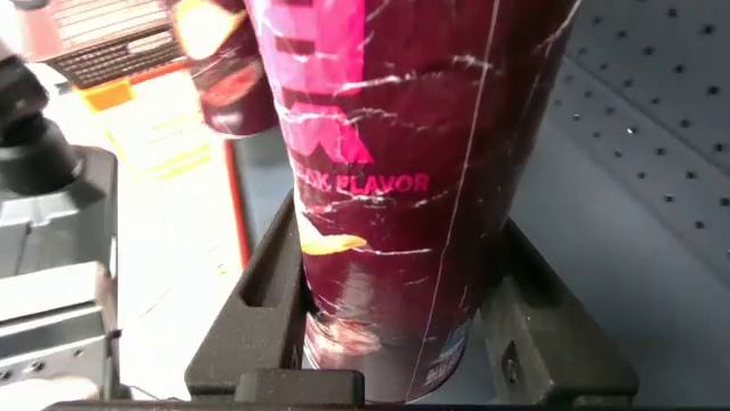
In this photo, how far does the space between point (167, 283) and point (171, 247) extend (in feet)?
0.443

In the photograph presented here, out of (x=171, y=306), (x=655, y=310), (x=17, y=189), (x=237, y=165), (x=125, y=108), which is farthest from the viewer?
(x=171, y=306)

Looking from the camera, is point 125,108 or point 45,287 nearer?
point 45,287

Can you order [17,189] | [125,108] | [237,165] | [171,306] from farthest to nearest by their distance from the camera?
[171,306] → [125,108] → [17,189] → [237,165]

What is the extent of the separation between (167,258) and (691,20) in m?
1.394

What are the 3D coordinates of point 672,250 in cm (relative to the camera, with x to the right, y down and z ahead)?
(22.5, 3.3, 27.3)

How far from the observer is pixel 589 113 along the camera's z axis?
1.038ft

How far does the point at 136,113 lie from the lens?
0.858 m

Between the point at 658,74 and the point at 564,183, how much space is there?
100 millimetres

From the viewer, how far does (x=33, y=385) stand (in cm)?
35.4

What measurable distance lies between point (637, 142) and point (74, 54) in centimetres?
79.1

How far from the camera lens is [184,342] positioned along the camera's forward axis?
1.101m

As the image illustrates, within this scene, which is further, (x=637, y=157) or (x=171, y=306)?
(x=171, y=306)

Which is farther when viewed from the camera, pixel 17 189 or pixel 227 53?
pixel 17 189

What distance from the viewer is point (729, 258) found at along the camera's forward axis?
249 mm

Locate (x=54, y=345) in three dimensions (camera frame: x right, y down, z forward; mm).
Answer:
(-321, 144, 382)

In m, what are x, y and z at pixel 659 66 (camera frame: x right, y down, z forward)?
(0.202, -0.095, 0.254)

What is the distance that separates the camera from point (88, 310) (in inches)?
15.53

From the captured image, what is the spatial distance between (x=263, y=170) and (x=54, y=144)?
1.042ft

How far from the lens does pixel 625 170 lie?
0.302 meters

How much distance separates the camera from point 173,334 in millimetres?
1118

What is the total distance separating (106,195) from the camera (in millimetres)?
502

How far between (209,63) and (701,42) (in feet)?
1.060
